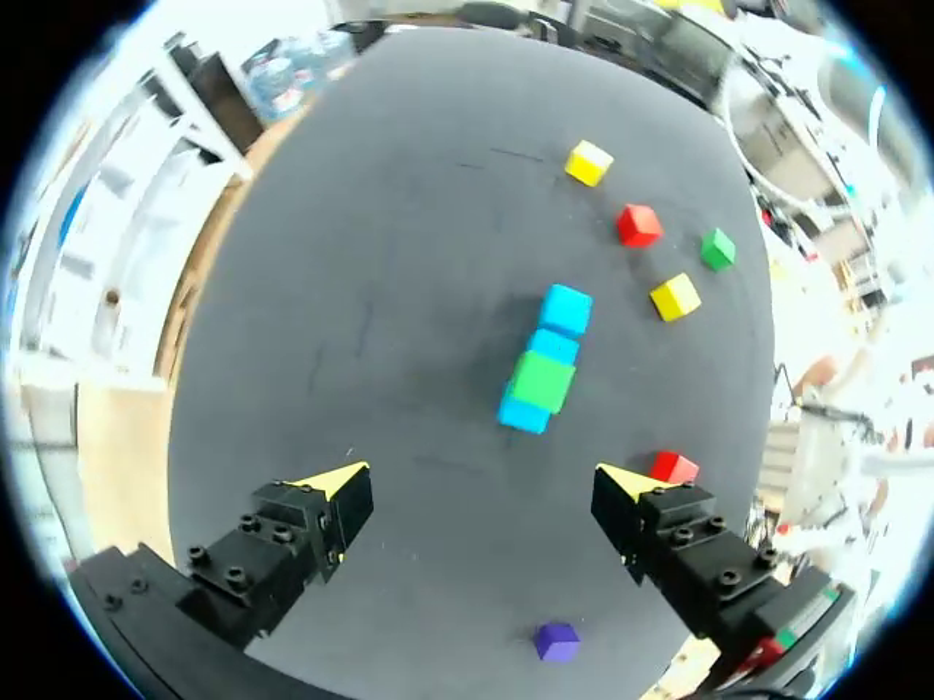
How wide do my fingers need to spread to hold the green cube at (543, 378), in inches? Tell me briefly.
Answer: Something like 1.3 in.
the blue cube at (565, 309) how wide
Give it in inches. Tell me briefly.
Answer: Something like 1.4 in.
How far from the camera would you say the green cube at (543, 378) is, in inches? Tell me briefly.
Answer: 7.1 in, roughly.
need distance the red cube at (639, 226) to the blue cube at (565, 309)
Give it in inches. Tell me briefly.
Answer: I'd say 4.6 in.
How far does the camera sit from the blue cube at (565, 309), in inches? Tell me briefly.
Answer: That's 8.5 in.
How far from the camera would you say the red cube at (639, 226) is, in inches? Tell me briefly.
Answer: The camera is 9.2 in from the red cube at (639, 226).
